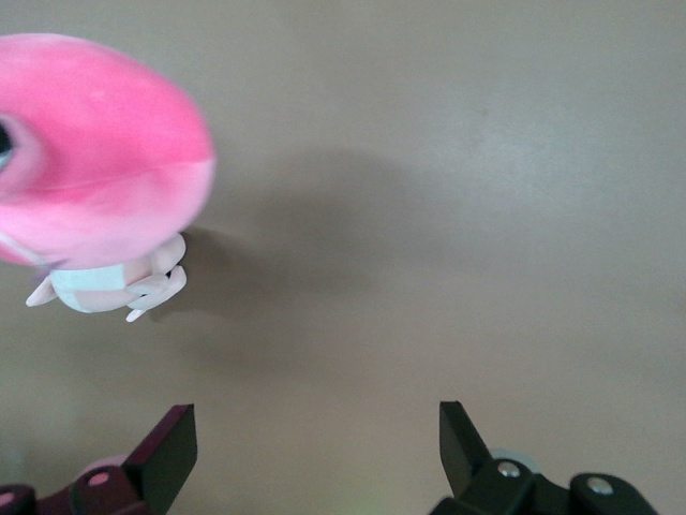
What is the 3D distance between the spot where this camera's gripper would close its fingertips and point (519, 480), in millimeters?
83

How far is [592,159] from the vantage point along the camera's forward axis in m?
0.528

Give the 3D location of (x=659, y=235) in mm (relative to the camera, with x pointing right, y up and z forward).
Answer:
(411, 31, 538)

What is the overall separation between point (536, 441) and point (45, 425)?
31.40 inches

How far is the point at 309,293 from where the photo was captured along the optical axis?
601 mm

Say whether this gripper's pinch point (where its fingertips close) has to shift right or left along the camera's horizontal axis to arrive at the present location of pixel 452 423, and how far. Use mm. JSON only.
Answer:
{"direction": "right", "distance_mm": 45}

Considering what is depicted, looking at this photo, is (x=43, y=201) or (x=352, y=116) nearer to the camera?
(x=43, y=201)

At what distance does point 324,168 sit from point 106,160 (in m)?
0.352

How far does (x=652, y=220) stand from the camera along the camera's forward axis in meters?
0.535

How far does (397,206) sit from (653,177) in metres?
0.327

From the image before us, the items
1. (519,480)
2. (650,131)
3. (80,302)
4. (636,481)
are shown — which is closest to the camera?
(519,480)

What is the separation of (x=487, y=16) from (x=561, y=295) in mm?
374

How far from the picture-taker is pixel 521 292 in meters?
0.571

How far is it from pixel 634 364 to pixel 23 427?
973 millimetres

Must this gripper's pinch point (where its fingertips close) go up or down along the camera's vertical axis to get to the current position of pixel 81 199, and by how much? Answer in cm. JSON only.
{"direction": "up", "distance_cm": 9.4}

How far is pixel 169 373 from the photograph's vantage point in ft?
2.137

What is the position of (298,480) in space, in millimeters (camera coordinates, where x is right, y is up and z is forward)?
(-77, -359, 669)

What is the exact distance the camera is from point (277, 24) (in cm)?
53.0

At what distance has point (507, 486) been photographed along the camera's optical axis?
98mm

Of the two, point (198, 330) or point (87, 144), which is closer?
point (87, 144)

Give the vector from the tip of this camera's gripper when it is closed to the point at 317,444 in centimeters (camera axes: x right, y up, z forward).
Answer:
(-3.3, -23.3, 48.8)

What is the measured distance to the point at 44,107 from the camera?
220mm

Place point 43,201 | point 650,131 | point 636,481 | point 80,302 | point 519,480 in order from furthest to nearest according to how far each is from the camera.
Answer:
point 636,481, point 650,131, point 80,302, point 43,201, point 519,480

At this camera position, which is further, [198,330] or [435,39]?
[198,330]

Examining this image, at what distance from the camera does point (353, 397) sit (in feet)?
2.064

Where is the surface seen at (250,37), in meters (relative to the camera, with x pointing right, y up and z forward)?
(-0.124, 0.289, 0.537)

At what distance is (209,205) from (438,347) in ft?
1.268
